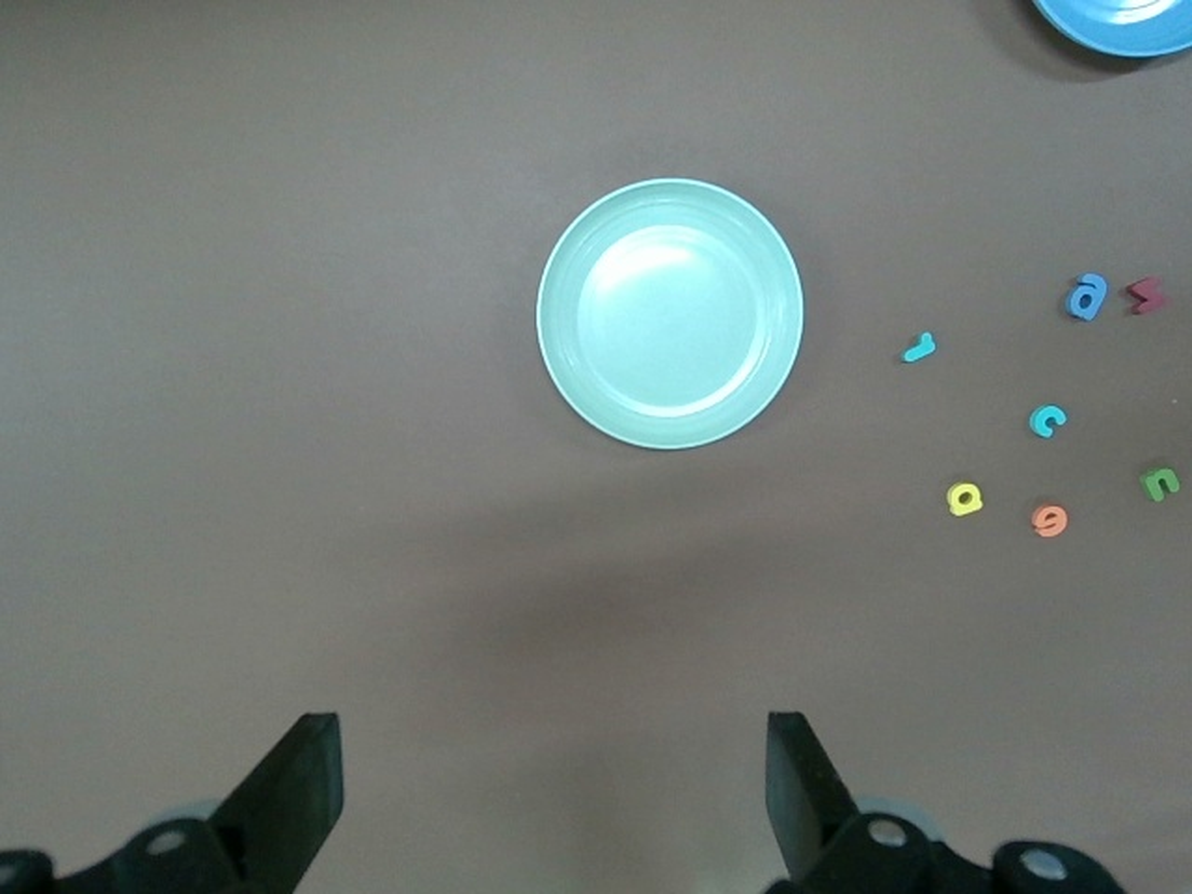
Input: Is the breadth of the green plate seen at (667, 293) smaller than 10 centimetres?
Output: Nope.
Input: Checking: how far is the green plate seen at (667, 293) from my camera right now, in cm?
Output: It's 54.8 centimetres away.
